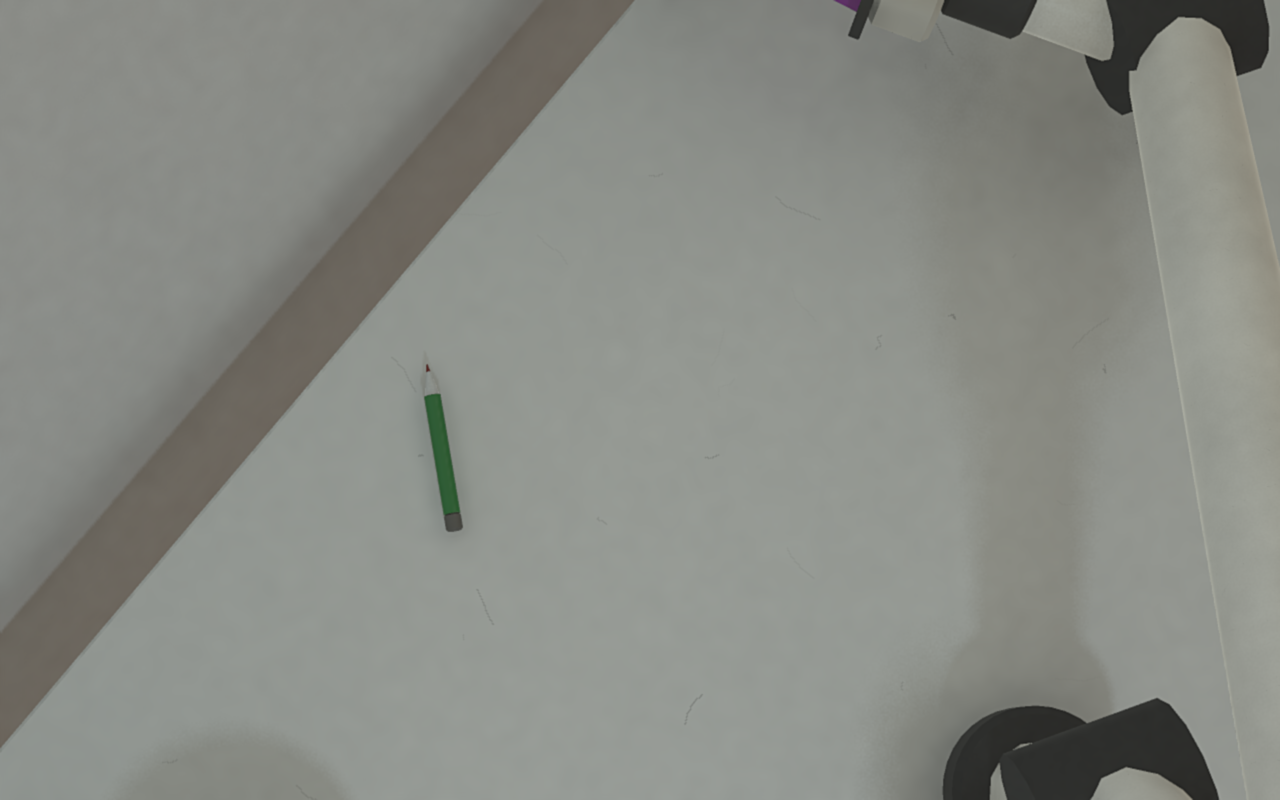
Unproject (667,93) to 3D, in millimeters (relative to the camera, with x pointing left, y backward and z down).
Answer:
(-15, -994, -165)

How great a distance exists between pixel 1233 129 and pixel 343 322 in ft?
1.780

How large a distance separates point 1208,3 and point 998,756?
37.7cm

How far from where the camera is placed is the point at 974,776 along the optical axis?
893 millimetres

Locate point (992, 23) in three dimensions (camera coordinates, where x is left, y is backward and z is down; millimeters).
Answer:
(-174, -912, -186)

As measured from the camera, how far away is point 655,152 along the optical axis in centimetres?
98.8

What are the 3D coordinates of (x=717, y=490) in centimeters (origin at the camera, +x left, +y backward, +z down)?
(-4.0, -95.3, 4.7)

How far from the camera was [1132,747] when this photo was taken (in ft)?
2.443

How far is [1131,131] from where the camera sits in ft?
3.256

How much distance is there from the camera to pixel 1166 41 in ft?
2.883

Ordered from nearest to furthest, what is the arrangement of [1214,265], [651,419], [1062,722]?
[1214,265]
[1062,722]
[651,419]

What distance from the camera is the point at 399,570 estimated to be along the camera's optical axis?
944 mm

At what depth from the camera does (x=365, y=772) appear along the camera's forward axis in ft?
3.034

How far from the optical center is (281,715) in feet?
3.050

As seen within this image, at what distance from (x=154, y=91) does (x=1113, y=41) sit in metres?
0.465

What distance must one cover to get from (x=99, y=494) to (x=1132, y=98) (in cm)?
55.8

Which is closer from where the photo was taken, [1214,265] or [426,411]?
[1214,265]

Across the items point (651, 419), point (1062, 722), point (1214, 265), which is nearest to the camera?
point (1214, 265)

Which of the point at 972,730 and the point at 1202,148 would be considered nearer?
the point at 1202,148

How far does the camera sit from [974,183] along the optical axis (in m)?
0.986

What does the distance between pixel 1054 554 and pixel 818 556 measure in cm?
12.1

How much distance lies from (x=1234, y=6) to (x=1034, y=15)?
3.70 inches
